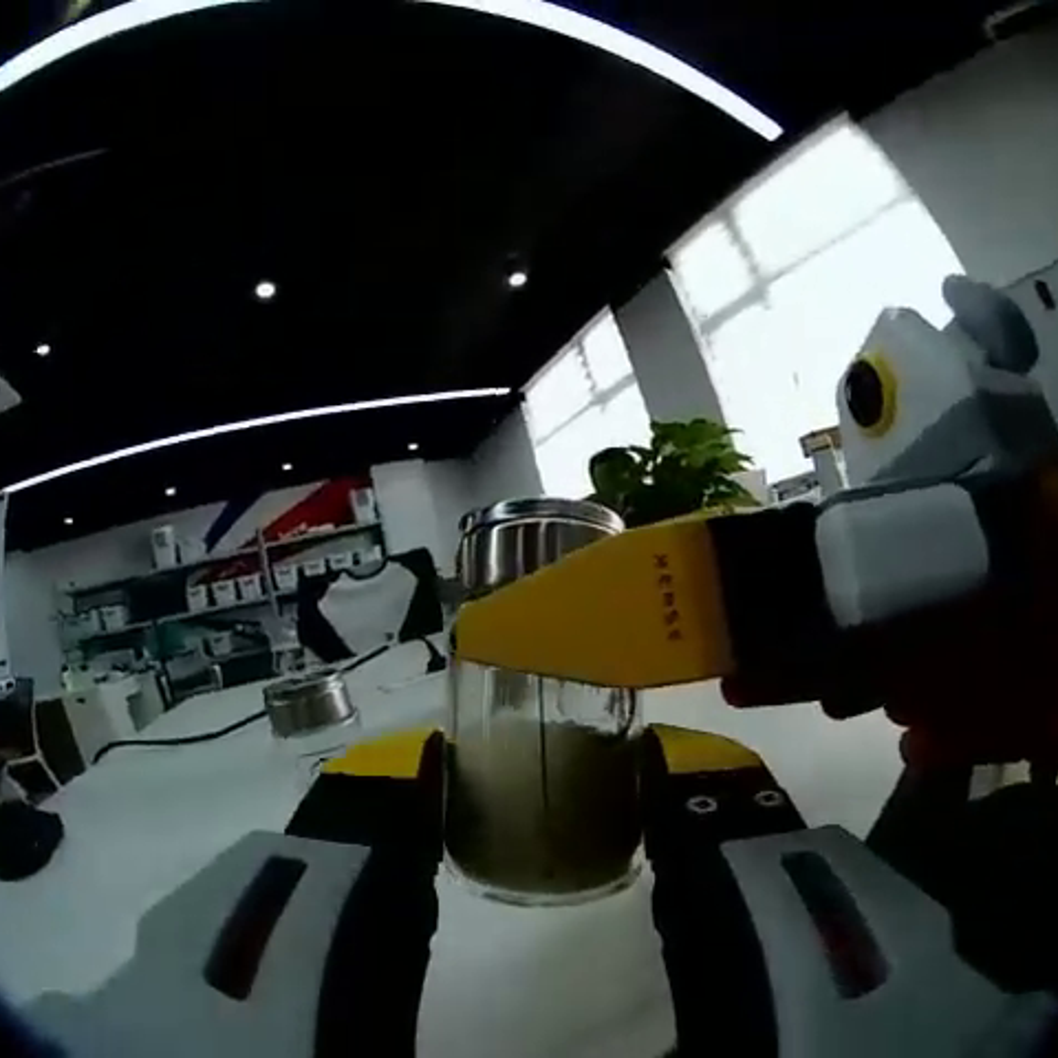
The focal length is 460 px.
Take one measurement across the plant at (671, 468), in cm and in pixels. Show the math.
Physical size ≈ 37.7 cm
Edge pixels: (594, 484), (744, 455)
Size in pixels = √((744 − 594)² + (484 − 455)²) = 153 px
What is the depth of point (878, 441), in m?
0.115
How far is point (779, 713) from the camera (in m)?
0.212
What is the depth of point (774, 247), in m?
2.066
